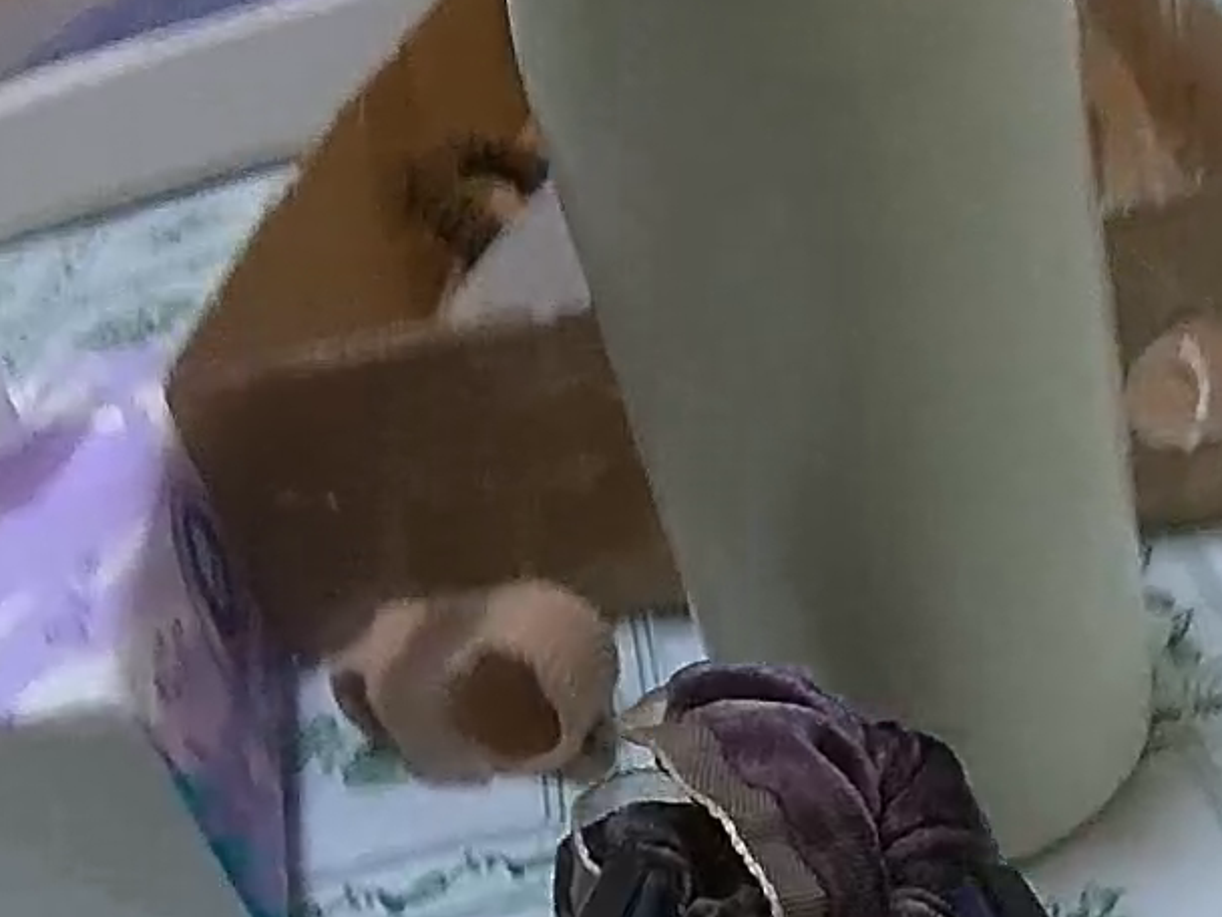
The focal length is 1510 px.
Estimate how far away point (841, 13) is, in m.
0.15
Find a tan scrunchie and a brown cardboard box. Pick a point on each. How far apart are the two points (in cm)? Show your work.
Tan scrunchie: pixel (473, 688), depth: about 24.4 cm
Brown cardboard box: pixel (384, 451), depth: about 25.7 cm
Difference across the image: about 4.4 cm
Depth difference = 25.7 - 24.4 = 1.3 cm
Total distance = sqrt(difference across the image^2 + depth difference^2) = sqrt(4.4^2 + 1.3^2) = 4.6 cm
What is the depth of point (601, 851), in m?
0.13
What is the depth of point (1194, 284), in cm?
24.0
